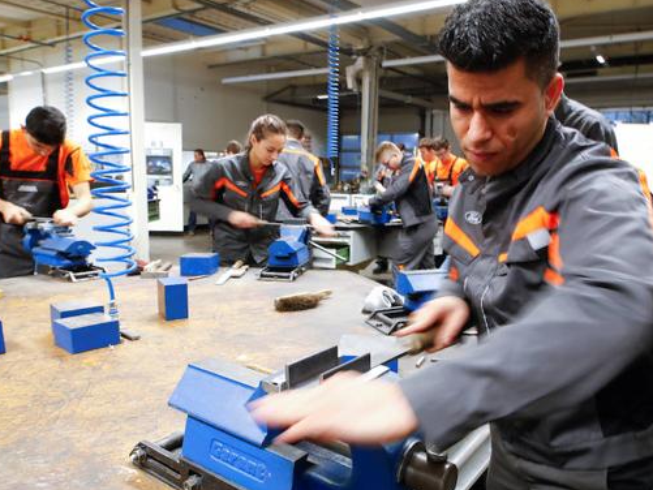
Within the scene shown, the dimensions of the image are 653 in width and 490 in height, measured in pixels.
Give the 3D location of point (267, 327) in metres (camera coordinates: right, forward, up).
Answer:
(-0.19, 1.61, -0.26)

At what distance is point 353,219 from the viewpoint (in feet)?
15.7

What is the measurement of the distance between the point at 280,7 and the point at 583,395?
694 centimetres

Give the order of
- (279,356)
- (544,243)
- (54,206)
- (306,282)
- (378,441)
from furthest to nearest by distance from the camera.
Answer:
(54,206) → (306,282) → (279,356) → (544,243) → (378,441)

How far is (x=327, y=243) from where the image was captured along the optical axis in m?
4.46

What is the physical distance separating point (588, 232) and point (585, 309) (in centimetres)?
11

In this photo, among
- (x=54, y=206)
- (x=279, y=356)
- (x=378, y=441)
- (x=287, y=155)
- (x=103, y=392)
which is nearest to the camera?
(x=378, y=441)

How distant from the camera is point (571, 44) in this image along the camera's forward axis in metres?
6.47

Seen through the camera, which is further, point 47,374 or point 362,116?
point 362,116

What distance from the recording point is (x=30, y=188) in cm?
257

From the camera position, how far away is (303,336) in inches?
60.0

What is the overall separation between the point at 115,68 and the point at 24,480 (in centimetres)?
530

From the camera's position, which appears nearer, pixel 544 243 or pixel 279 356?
pixel 544 243

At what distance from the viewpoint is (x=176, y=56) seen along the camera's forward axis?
32.7 ft

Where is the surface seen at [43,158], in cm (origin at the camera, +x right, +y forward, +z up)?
(-143, 256, 44)

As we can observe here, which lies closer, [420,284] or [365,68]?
[420,284]

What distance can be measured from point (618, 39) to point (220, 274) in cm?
634

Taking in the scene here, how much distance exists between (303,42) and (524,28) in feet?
26.8

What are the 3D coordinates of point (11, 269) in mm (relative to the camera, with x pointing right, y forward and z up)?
(-1592, 2569, -122)

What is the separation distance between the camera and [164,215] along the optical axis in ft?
28.7

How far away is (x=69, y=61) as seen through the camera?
7879mm

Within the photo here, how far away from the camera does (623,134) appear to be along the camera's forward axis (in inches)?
192

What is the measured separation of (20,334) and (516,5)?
5.01 feet
